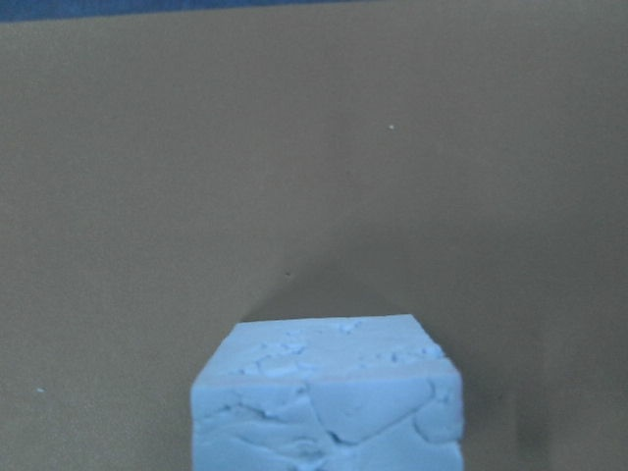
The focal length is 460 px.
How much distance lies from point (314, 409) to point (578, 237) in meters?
0.112

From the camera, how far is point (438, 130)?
15.5 cm

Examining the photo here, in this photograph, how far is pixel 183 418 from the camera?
16.6 cm

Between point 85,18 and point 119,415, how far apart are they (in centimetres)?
14.3

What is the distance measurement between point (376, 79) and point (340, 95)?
0.013 meters

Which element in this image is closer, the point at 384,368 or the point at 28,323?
the point at 384,368

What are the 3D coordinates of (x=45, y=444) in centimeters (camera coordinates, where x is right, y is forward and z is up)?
(-10.0, 16.8, -7.7)

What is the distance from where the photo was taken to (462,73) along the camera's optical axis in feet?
0.504

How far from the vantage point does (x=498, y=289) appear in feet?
0.515

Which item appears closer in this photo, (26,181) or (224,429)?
(224,429)

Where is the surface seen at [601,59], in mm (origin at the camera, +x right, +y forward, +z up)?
(96, 152, 60)

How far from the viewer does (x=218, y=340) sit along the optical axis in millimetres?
164

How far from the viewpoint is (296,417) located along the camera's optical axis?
0.101 meters

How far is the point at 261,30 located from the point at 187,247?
0.080 m

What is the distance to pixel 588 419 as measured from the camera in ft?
0.520

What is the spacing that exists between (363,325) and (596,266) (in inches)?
3.26

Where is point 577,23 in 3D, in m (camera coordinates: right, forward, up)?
(0.088, 0.151, 0.072)

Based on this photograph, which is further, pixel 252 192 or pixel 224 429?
pixel 252 192

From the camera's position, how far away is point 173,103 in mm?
160

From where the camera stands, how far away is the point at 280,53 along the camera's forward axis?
15.7cm

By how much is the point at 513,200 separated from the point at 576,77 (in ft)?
0.150
